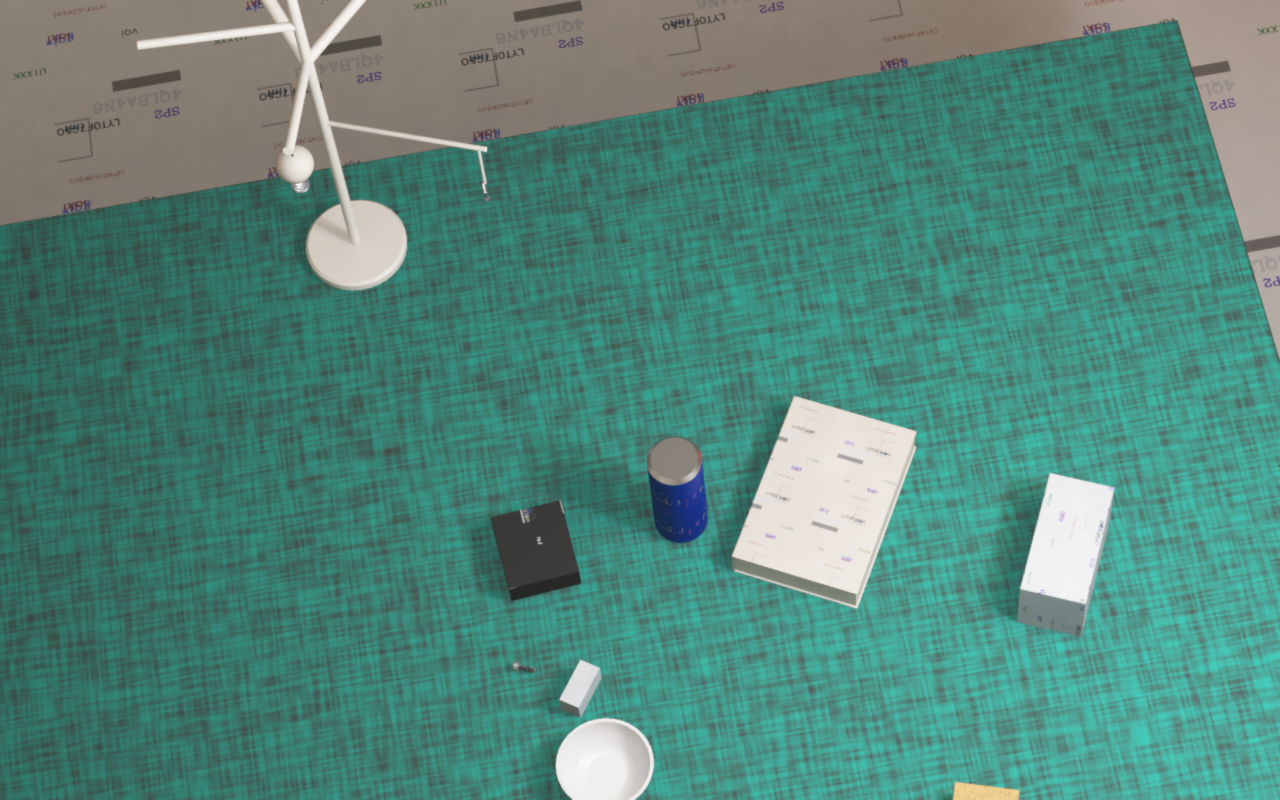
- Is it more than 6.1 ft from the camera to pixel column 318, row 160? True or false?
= true
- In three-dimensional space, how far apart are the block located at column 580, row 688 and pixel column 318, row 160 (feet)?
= 4.3
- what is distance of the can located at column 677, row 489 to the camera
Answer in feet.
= 10.2
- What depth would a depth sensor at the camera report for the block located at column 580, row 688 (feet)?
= 10.3
